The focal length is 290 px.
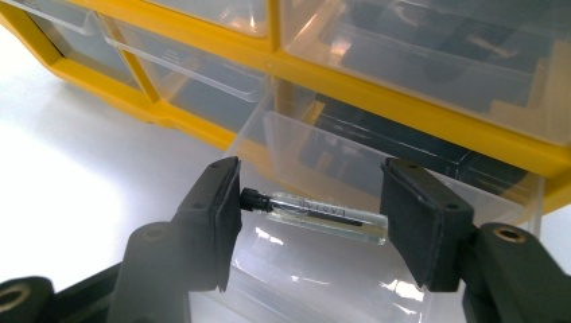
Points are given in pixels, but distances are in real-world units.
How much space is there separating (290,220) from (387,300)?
0.443ft

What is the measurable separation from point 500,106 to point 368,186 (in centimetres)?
7.0

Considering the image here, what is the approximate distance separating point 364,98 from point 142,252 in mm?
101

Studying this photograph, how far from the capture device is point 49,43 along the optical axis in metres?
0.263

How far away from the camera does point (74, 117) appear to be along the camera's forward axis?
27.0 cm

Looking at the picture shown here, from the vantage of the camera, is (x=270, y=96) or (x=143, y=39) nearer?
(x=270, y=96)

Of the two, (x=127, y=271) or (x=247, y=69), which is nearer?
(x=127, y=271)

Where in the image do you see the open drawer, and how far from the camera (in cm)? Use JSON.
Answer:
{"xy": [323, 268], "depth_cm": 19.7}

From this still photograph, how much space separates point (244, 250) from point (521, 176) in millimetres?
163

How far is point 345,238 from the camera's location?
20.7 centimetres

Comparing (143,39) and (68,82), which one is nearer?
(143,39)

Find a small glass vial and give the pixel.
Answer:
[323, 214]

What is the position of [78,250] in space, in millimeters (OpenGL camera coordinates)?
(-148, -65, -208)

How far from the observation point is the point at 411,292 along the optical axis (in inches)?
7.42

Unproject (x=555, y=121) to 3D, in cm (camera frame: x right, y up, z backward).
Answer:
(8.9, 1.3, -9.6)

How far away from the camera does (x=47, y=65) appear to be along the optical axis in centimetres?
26.9

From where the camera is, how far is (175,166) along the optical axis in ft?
0.790

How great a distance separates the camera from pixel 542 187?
108 millimetres

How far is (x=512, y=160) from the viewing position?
11.0 cm
